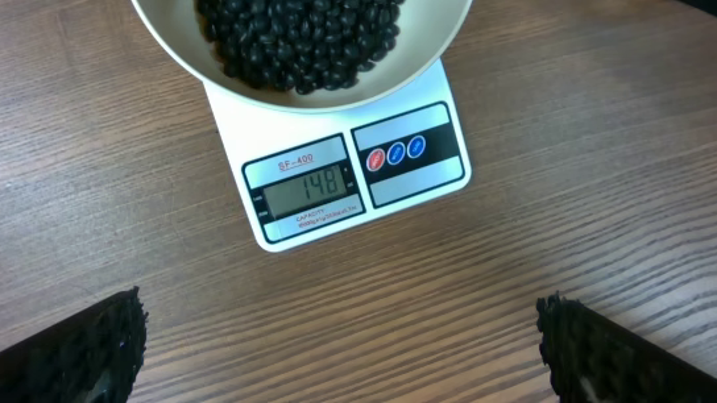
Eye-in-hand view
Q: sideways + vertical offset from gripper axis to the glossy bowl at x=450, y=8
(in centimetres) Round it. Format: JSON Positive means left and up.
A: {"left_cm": -5, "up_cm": 5}
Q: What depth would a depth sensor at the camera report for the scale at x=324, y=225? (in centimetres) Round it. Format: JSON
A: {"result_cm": 28}
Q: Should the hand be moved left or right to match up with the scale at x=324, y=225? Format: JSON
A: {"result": "left"}
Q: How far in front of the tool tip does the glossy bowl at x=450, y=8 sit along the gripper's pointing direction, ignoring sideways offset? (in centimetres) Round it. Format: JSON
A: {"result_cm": 16}
